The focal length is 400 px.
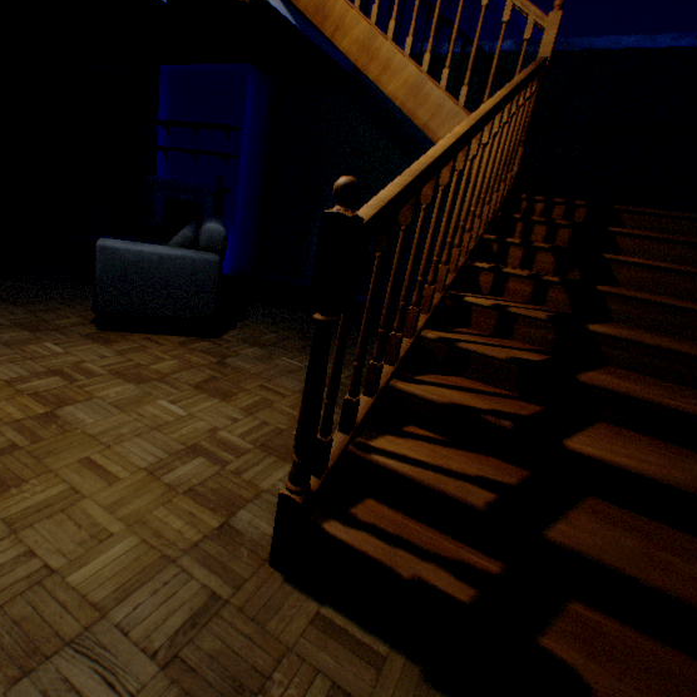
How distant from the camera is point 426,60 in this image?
3.43 m

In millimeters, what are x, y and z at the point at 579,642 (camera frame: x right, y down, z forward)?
(658, 841, 1186)

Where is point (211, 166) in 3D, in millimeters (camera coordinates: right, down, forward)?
(-2331, -3074, 6641)

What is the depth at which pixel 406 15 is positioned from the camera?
5.43 meters

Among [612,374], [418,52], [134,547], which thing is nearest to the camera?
[134,547]

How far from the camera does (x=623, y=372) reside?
79.9 inches

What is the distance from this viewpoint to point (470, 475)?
5.15 feet

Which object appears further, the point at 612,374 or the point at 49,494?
the point at 612,374

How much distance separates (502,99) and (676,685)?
2.47 metres

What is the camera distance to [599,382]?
1799 mm

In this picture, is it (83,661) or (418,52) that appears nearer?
(83,661)

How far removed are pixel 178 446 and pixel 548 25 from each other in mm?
3830

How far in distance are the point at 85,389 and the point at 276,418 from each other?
3.80ft

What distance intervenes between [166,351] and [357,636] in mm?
2547

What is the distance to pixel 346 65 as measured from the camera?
5.62 meters

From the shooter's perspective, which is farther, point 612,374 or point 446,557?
point 612,374

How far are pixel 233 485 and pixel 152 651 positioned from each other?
74 cm

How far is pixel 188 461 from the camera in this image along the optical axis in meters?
1.90

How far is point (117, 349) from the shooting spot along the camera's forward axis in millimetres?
3004

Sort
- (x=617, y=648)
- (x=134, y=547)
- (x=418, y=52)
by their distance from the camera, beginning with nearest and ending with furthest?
1. (x=617, y=648)
2. (x=134, y=547)
3. (x=418, y=52)

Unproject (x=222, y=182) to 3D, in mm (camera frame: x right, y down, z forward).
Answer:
(-2124, -2777, 6598)

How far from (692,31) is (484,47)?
2.08 metres

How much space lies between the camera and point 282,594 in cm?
134
